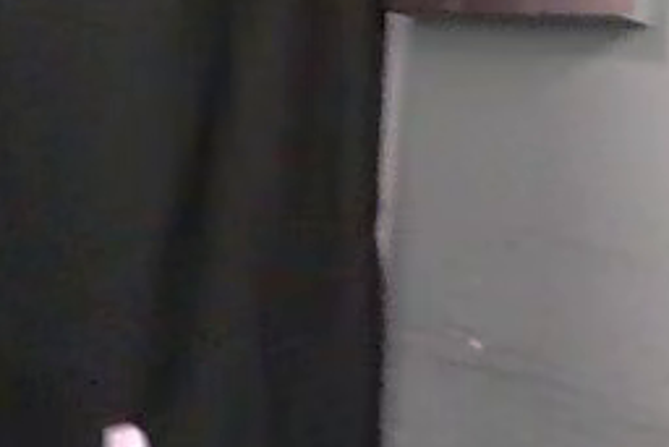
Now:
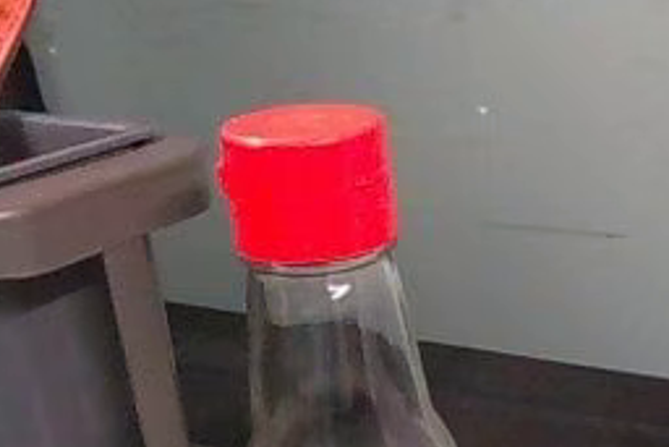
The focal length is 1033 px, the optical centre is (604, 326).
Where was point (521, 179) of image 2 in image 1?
out of view
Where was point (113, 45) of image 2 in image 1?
out of view
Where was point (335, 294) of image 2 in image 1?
out of view
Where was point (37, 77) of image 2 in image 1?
out of view
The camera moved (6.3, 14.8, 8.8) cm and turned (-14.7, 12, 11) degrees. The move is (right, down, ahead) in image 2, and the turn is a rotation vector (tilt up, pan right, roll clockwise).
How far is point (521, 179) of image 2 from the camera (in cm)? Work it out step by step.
Match in image 1: out of view, so can't triangulate
Depth ≈ 77.9 cm
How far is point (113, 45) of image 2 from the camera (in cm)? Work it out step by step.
Match in image 1: out of view, so can't triangulate
Depth ≈ 85.3 cm
